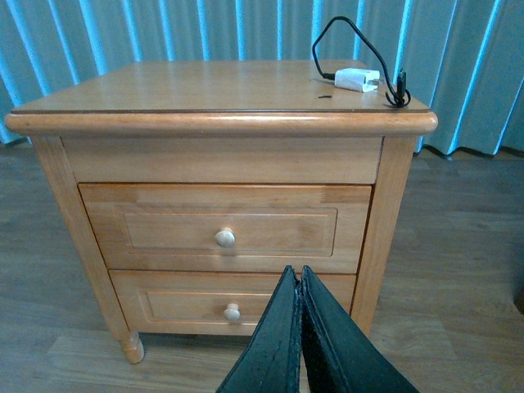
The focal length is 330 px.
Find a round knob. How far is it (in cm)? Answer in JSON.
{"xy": [224, 237], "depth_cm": 42.5}
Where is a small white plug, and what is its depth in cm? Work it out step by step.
Pixel: (357, 79)
Opposite edges: (334, 77), (378, 82)
Size in pixels = sqrt((378 - 334)^2 + (82 - 77)^2) = 44 px
Actual size: about 5.7 cm
Depth = focal length * actual size / size in pixels = 330 * 5.7 / 44 = 42.8 cm
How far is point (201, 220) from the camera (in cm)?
43.1
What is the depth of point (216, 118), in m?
0.35
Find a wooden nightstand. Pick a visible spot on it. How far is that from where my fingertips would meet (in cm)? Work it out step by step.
Where the fingertips would meet: at (288, 273), depth: about 10.0 cm
Wooden nightstand: at (201, 176), depth: about 39.8 cm
Ahead = object depth - fingertip depth = 39.8 - 10.0 = 29.8 cm
Right of the fingertips: about -8.3 cm
Down from the fingertips: about -5.2 cm
Straight-line distance = sqrt(ahead^2 + right^2 + down^2) = sqrt(29.8^2 + (-8.3)^2 + (-5.2)^2) = 31.4 cm
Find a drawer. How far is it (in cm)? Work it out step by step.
Pixel: (151, 227)
Opposite edges: (92, 227), (363, 229)
Size in pixels = sqrt((363 - 92)^2 + (229 - 227)^2) = 271 px
Actual size: about 36.6 cm
Depth = focal length * actual size / size in pixels = 330 * 36.6 / 271 = 44.6 cm
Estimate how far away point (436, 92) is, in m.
1.33
